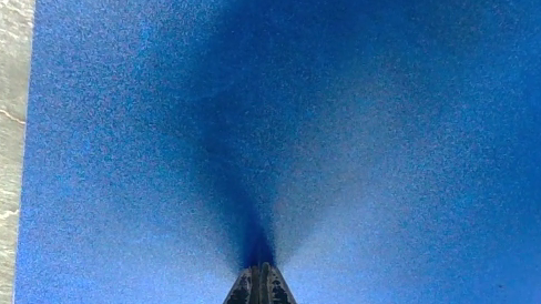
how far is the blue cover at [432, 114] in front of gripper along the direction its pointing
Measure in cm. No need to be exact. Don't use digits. Two centimetres
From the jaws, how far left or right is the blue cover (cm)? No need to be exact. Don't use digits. Right by four centimetres
